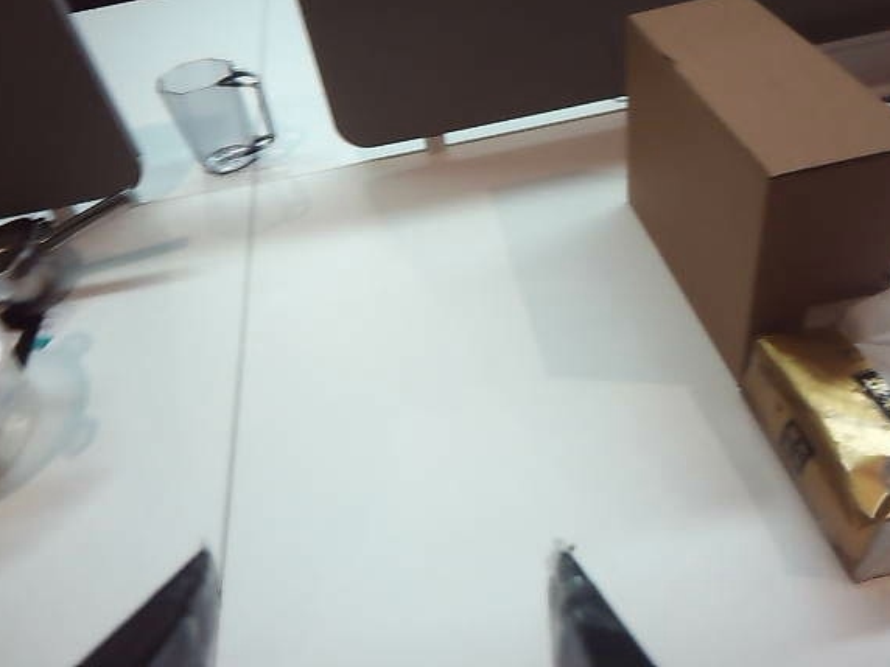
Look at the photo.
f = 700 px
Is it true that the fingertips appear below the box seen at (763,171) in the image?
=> Yes.
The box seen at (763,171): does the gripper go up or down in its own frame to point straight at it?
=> Down.
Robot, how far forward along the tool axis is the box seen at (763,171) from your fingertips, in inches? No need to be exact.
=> ~12 inches.
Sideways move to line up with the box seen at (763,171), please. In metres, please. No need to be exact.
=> 0.17 metres right.
